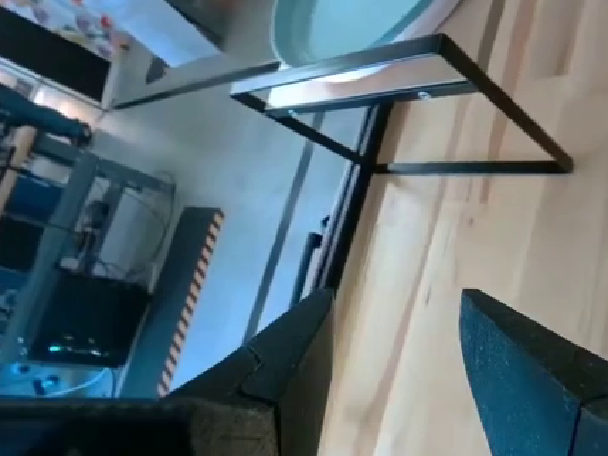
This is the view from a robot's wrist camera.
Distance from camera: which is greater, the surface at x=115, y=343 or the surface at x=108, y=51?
The surface at x=108, y=51
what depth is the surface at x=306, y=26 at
0.36 meters
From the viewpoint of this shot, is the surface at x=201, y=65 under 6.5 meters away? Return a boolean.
True
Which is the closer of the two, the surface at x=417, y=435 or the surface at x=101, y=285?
The surface at x=417, y=435
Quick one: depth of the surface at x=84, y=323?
2.73 meters
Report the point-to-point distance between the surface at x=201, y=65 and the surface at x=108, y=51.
2.08 meters
